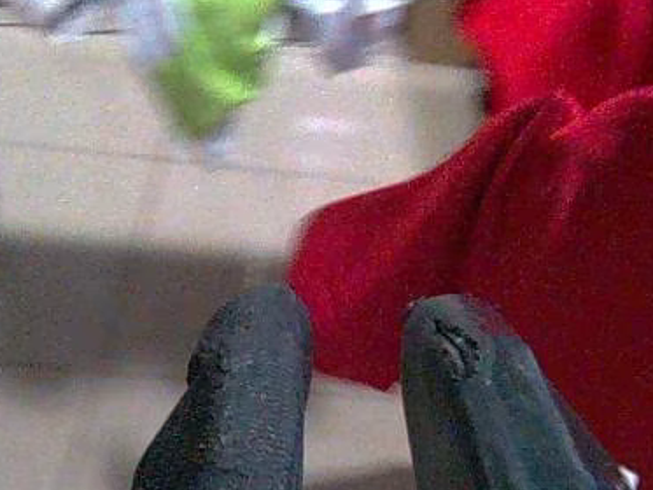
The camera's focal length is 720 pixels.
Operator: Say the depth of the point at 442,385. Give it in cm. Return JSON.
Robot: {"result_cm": 8}
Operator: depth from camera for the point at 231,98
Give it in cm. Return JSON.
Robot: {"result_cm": 38}
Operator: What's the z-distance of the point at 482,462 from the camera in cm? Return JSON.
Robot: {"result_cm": 6}
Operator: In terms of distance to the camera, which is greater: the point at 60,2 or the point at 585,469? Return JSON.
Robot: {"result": "point at 60,2"}
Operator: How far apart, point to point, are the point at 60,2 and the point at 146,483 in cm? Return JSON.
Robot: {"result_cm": 32}
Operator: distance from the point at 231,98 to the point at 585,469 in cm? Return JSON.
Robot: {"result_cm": 34}
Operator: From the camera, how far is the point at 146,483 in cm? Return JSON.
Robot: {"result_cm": 7}
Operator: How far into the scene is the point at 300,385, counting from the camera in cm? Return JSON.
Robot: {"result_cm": 7}
